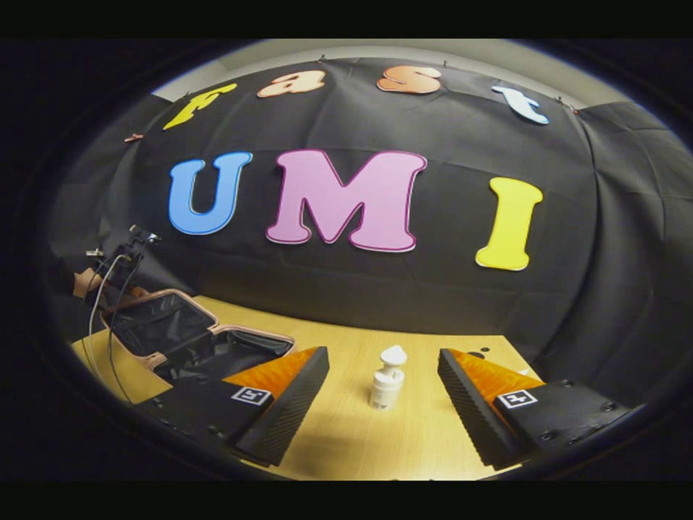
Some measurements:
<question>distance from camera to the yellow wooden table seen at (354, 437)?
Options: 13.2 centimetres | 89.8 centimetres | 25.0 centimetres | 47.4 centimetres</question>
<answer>25.0 centimetres</answer>
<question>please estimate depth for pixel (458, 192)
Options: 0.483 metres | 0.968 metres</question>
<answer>0.483 metres</answer>
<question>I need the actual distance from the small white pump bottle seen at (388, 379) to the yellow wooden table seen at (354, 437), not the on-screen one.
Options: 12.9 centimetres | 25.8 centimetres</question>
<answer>12.9 centimetres</answer>
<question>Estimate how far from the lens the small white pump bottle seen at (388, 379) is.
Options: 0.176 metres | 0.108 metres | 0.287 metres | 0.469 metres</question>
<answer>0.287 metres</answer>
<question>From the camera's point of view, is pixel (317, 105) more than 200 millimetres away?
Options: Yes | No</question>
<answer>Yes</answer>
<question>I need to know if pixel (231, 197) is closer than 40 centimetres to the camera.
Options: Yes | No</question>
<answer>No</answer>
